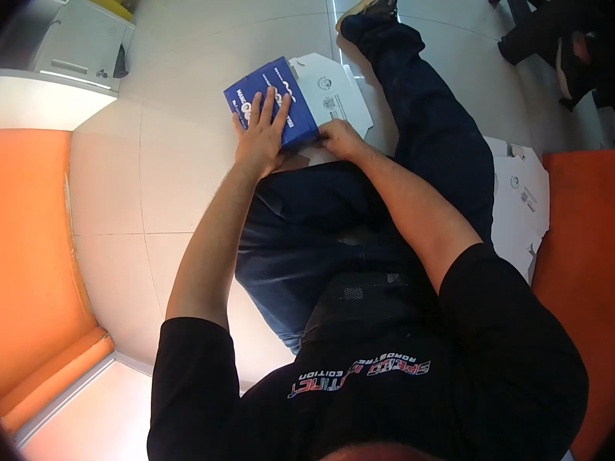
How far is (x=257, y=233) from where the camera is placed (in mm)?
408

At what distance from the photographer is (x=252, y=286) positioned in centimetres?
42.3

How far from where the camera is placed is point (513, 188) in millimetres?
440

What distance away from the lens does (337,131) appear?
427 mm

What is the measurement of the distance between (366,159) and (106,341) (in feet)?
4.784

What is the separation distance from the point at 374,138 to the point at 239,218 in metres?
0.352

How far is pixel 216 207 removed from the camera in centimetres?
32.6

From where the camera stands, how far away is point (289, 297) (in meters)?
0.409

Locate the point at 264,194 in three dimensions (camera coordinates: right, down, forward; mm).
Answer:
(-77, -65, 413)

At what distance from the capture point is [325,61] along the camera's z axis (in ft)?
1.515

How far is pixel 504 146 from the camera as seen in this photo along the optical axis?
0.437m

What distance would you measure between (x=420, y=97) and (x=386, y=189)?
0.657 ft

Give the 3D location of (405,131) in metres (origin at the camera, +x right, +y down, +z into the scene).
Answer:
(0.178, -0.182, 0.378)

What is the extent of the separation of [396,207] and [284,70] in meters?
0.334

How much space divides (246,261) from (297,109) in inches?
11.65

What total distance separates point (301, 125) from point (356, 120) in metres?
0.163

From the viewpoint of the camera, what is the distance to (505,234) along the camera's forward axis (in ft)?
1.532

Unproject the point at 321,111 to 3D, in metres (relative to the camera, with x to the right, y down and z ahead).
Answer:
(0.033, -0.278, 0.499)
